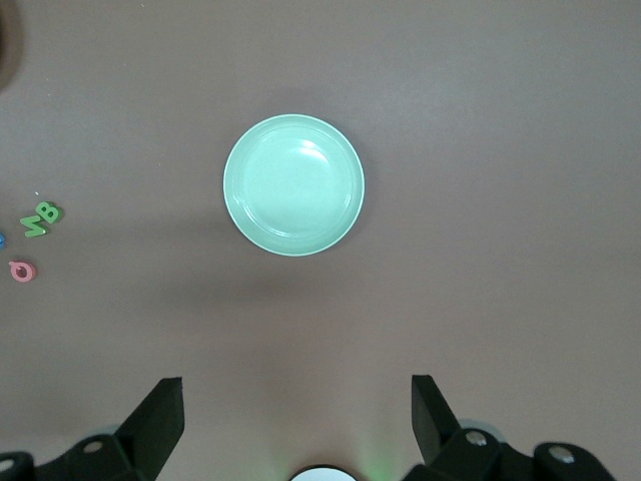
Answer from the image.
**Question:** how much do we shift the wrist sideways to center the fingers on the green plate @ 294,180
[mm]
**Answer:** left by 25 mm

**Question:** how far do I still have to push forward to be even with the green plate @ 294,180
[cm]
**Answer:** 41.3 cm

